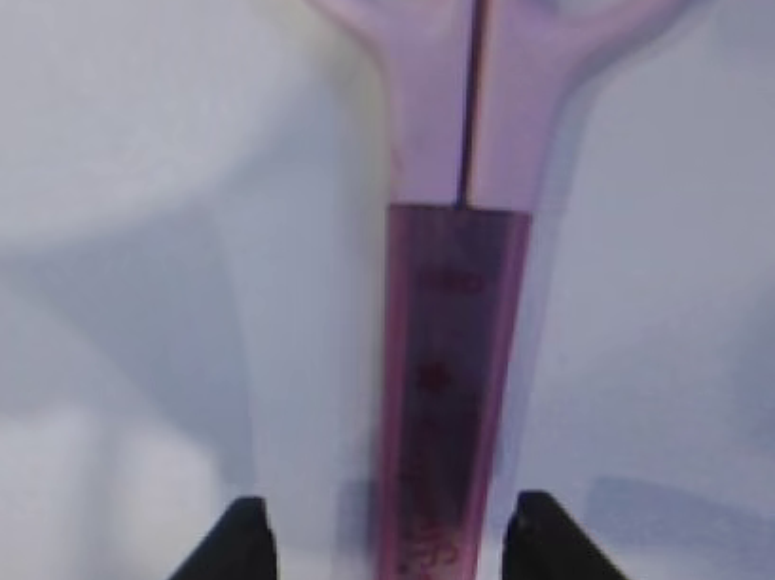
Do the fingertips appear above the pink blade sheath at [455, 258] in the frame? No
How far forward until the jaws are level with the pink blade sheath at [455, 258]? Roughly 1 cm
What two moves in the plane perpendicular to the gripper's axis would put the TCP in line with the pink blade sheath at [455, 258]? 1 cm to the right, then 3 cm up
